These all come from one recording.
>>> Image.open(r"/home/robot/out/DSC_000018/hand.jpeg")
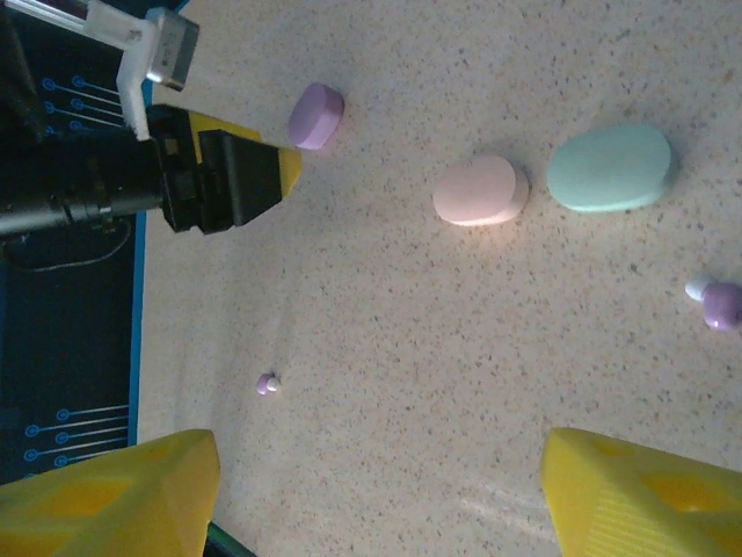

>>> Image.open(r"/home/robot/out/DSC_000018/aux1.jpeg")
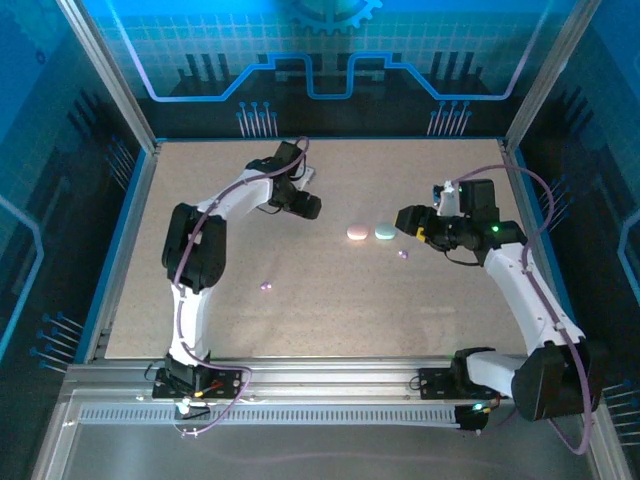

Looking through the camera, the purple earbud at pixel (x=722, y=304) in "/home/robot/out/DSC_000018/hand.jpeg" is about 7.9 in away.
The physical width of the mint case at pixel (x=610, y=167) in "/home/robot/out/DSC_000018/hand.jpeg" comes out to 1.7 in.
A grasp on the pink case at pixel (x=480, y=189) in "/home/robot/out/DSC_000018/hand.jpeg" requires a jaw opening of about 2.4 in.
